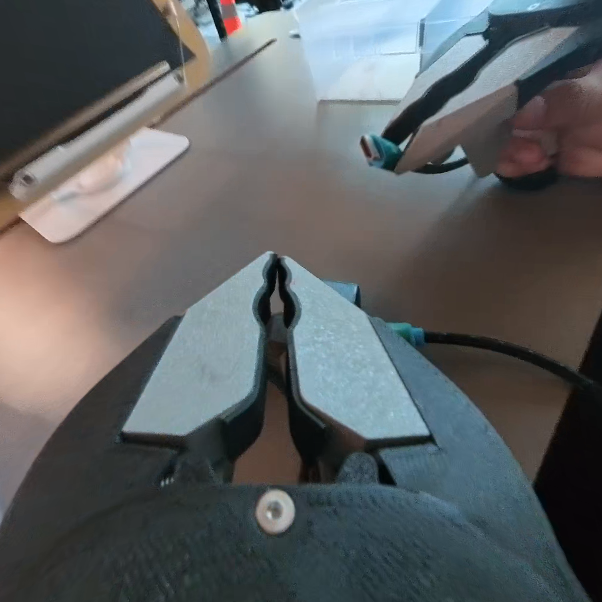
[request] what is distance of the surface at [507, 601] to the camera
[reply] 4.5 cm
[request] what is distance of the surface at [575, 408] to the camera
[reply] 24.0 cm
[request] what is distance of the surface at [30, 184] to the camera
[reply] 27.1 cm
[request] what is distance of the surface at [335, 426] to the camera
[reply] 6.8 cm
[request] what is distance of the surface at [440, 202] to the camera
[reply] 27.8 cm
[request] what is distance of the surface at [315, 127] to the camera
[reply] 39.0 cm
